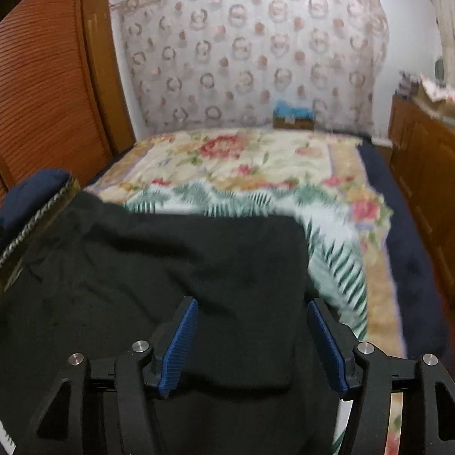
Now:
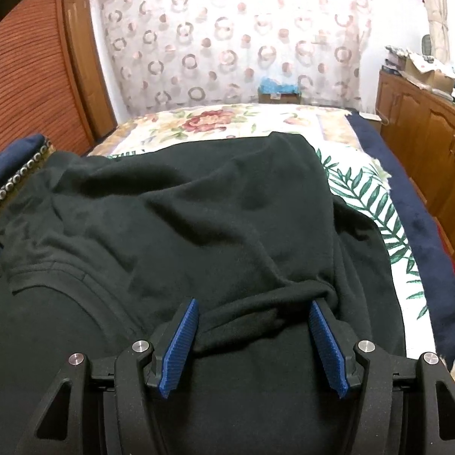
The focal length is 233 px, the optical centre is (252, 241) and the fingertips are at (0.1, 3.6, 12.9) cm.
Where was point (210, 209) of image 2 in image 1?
[213, 285]
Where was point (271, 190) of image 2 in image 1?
[260, 273]
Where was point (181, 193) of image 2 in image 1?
[193, 271]
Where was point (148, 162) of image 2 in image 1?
[168, 232]
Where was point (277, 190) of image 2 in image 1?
[265, 273]
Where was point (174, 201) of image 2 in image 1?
[186, 274]
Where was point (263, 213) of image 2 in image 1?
[253, 292]
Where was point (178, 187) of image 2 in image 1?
[188, 266]
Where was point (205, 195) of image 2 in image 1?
[210, 273]
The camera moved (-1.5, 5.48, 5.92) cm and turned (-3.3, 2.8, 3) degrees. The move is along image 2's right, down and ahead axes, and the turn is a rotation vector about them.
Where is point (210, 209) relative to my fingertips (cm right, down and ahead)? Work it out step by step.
Same point in image 1: (213, 285)
Lens distortion: small
Corrected for the turn = (213, 285) rotated by (3.3, -2.8, -3) degrees = (204, 274)
Shift in y = 274 − 209 = 65 px
Pixels from centre = 274 − 241 = 33 px
Depth = (focal length × move down − pixels from centre × move ahead) / shift = (233 × 5.48 − 33 × 5.92) / 65 = (1276.84 − 195.36) / 65 = 1081.48 / 65 = 16.6 cm
Right of the camera = (x − centre x) × depth / focal length = (210 − 252) × 16.6 / 233 = -3.0 cm
Down from the camera = (y − centre y) × depth / focal length = (209 − 241) × 16.6 / 233 = -2.3 cm
Offset = (right, down, depth) − fingertips = (-3.0, -2.3, 16.6) − (0.1, 3.6, 12.9) = (-3.1, -5.9, 3.7) cm
Would the fingertips close on that exact spot? no
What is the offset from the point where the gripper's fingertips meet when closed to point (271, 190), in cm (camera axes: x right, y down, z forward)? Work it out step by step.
Same point in image 1: (260, 273)
Lens distortion: small
Corrected for the turn = (260, 273) rotated by (3.3, -2.8, -3) degrees = (250, 259)
Shift in y = 259 − 190 = 69 px
Pixels from centre = 259 − 241 = 18 px
Depth = (focal length × move down − pixels from centre × move ahead) / shift = (233 × 5.48 − 18 × 5.92) / 69 = (1276.84 − 106.56) / 69 = 1170.28 / 69 = 17.0 cm
Right of the camera = (x − centre x) × depth / focal length = (271 − 252) × 17.0 / 233 = 1.4 cm
Down from the camera = (y − centre y) × depth / focal length = (190 − 241) × 17.0 / 233 = -3.7 cm
Offset = (right, down, depth) − fingertips = (1.4, -3.7, 17.0) − (0.1, 3.6, 12.9) = (1.3, -7.3, 4.1) cm
Would the fingertips close on that exact spot? no
